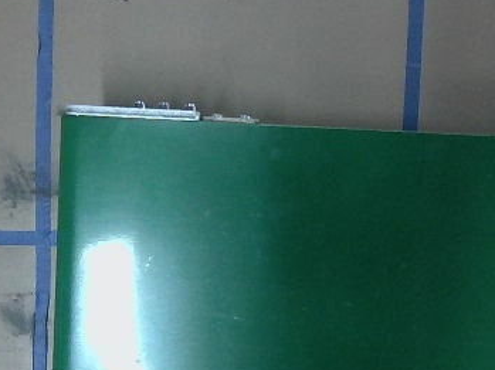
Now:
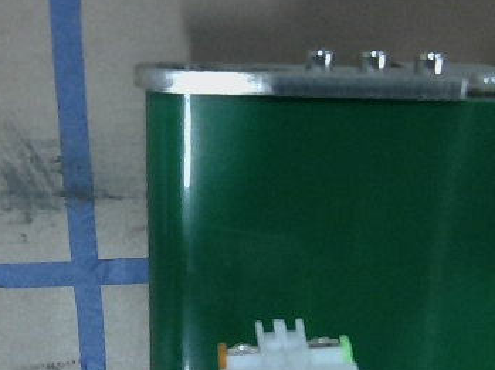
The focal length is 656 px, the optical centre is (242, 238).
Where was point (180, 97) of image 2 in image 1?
[73, 117]
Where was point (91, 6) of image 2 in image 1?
[56, 95]
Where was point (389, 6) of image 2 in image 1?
[208, 97]
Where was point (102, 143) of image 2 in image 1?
[57, 165]
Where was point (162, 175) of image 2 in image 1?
[64, 153]
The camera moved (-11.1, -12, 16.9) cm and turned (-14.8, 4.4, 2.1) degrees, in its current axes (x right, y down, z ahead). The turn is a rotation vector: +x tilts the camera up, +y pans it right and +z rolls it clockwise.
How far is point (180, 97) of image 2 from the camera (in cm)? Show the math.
In image 1: (73, 117)
Lens distortion: small
With the camera's turn undone = (73, 117) rotated by (14.8, -4.4, -2.1) degrees = (-8, -69)
Shift in x = -8 − 180 = -188 px
Pixels from centre = -8 − 242 = -250 px
Depth = (focal length × move right − pixels from centre × move ahead) ÷ shift = (656 × (-11.1) − (-250) × 16.9) ÷ (-188) = (-7281.6 − (-4225)) ÷ (-188) = -3056.6 ÷ (-188) = 16.3 cm
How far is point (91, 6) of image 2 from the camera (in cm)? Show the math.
In image 1: (56, 95)
Lens distortion: small
With the camera's turn undone = (56, 95) rotated by (14.8, -4.4, -2.1) degrees = (-31, -95)
Shift in x = -31 − 91 = -122 px
Pixels from centre = -31 − 242 = -273 px
Depth = (focal length × move right − pixels from centre × move ahead) ÷ shift = (656 × (-11.1) − (-273) × 16.9) ÷ (-122) = (-7281.6 − (-4613.7)) ÷ (-122) = -2667.9 ÷ (-122) = 21.9 cm
